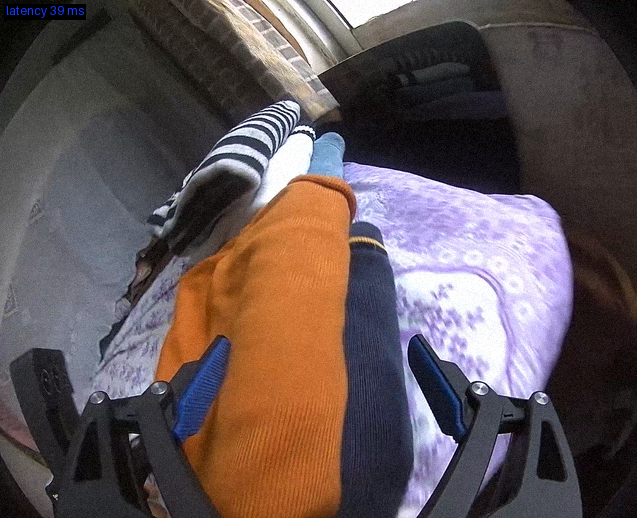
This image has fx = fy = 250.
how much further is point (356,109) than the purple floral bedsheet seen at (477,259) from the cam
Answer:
Around 34.8 centimetres, I think.
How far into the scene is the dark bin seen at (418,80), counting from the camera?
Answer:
I'd say 40.0 centimetres.
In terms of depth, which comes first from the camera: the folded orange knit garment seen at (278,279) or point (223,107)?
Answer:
The folded orange knit garment seen at (278,279), I think.
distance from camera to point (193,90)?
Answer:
I'd say 62.9 centimetres.
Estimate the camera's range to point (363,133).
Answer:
Approximately 53.4 centimetres.
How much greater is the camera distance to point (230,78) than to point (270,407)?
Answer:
Roughly 30.7 centimetres.
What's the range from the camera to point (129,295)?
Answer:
It's 70.7 centimetres away.
